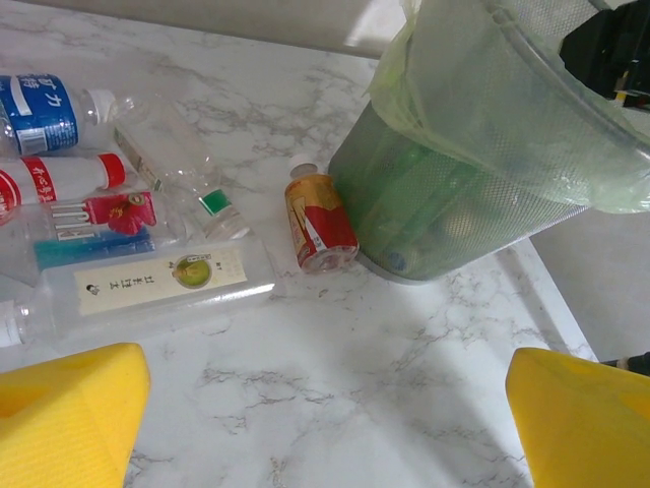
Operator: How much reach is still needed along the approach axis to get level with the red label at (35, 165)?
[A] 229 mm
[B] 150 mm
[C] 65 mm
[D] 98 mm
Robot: [A]
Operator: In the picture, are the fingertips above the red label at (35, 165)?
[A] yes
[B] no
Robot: [B]
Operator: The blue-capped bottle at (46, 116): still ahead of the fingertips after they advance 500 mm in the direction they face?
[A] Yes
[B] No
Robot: [B]
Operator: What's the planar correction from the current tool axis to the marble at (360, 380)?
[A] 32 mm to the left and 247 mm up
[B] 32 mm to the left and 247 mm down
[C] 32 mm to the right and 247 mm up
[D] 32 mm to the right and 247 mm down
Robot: [D]
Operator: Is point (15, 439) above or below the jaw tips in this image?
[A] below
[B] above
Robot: [A]
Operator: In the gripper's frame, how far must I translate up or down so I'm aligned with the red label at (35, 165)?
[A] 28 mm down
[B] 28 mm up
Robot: [A]
